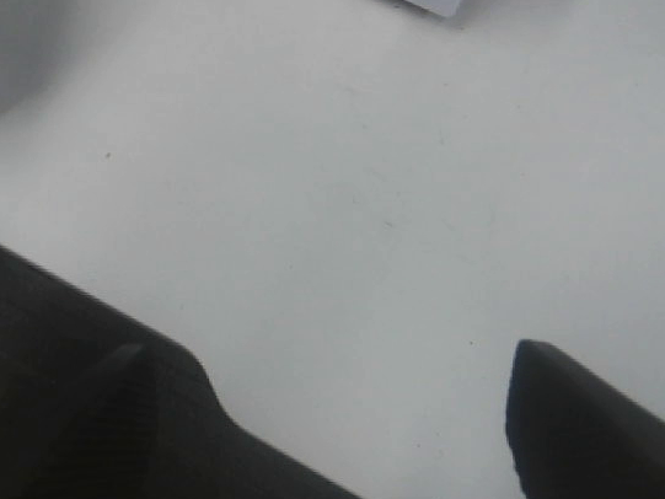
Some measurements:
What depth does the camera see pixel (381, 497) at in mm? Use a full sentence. Along the camera's viewing axis, pixel (381, 497) is 365mm out.
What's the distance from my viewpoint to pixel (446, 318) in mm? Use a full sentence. Along the camera's viewing axis, pixel (446, 318) is 406mm out.
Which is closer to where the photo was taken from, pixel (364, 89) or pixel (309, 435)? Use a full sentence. Between pixel (364, 89) and pixel (309, 435), the one that comes first in depth is pixel (309, 435).
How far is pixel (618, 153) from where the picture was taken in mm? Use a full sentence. The distance between the camera and pixel (618, 153) comes out to 463mm.
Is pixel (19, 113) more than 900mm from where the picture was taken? no
